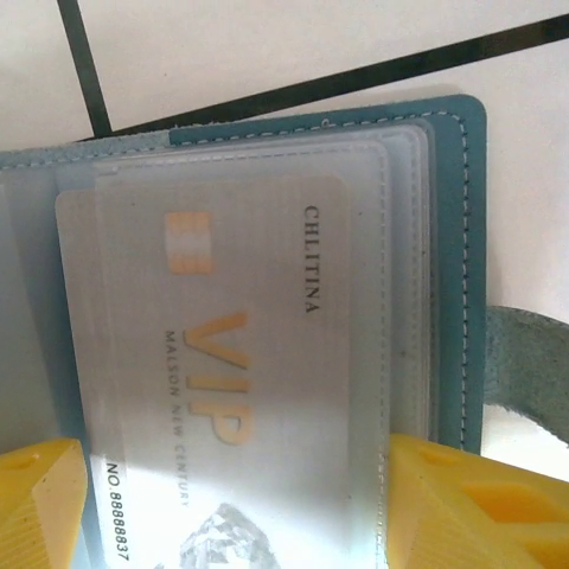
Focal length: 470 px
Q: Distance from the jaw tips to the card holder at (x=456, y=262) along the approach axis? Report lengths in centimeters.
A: Something like 1.0 cm.
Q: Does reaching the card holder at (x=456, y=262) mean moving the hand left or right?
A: Right.
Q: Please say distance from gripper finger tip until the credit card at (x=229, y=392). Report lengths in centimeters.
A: Roughly 1.8 cm.
